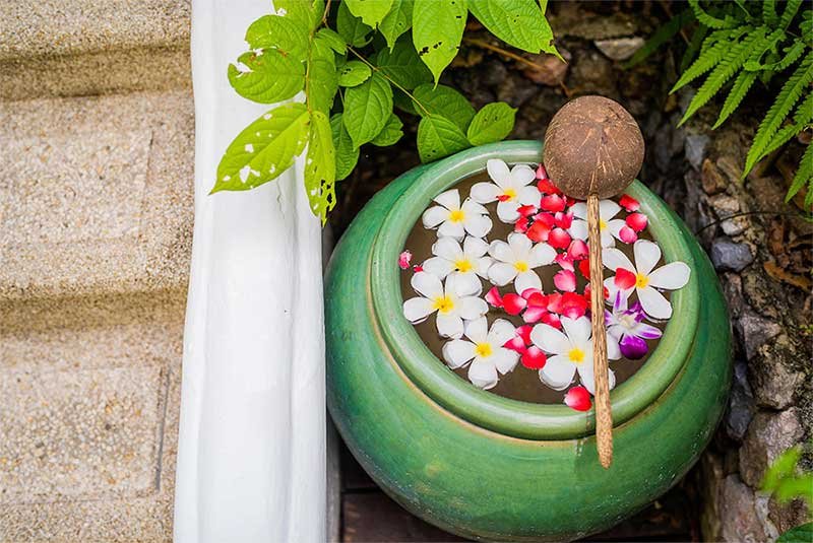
Distance of the fern frond @ (725, 71) from the lens in inches? Answer in JSON.
=> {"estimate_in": 52.1}
How wide is the pot rim @ (493, 402) from the gripper's point of view in inches? Answer in JSON.
=> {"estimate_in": 12.9}
what's the real distance the green leaf @ (320, 166) to the pot rim @ (493, 402)
Report lengths in inches. Answer in JSON.
=> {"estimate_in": 11.5}
In this picture, how far from the camera is the rock @ (740, 403) in inches? Answer in JSON.
=> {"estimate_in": 53.1}
The coconut shell scoop @ (595, 176) — how long is it in inches? Answer in JSON.
=> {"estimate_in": 15.0}
